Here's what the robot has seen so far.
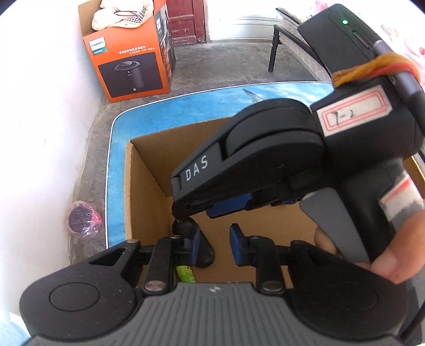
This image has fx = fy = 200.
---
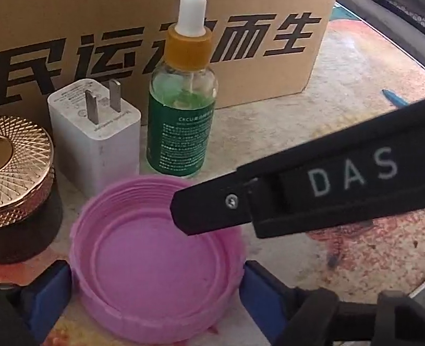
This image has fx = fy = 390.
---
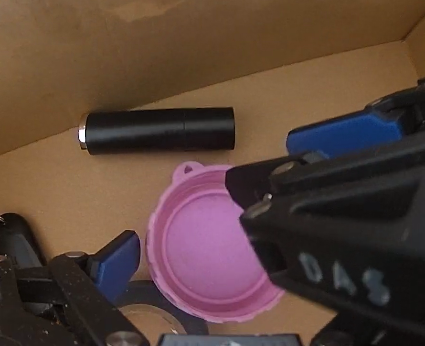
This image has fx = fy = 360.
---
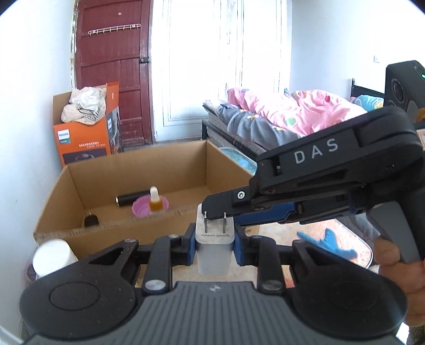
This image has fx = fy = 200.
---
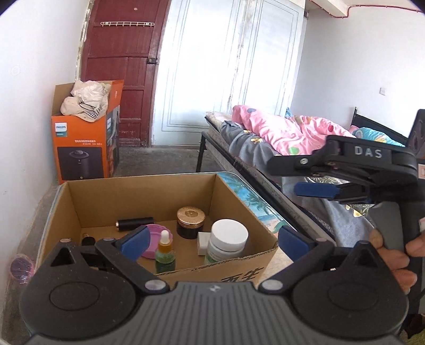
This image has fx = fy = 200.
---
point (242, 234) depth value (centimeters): 27.1
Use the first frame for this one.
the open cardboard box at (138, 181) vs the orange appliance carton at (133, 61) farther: orange appliance carton
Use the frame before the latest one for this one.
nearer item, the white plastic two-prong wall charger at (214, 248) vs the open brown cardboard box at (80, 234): white plastic two-prong wall charger
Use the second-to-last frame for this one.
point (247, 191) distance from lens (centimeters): 12.3
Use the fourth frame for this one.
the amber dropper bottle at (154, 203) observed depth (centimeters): 28.1
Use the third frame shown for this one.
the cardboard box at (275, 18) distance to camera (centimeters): 15.2
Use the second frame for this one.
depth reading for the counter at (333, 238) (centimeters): 20.4
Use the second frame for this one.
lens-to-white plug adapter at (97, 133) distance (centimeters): 16.1
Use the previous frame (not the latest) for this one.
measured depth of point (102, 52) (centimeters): 145.0
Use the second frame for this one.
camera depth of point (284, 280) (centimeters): 18.3
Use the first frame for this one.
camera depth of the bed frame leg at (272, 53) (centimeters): 111.7
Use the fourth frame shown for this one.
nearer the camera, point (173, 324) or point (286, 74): point (173, 324)
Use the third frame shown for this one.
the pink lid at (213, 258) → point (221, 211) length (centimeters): 2.2
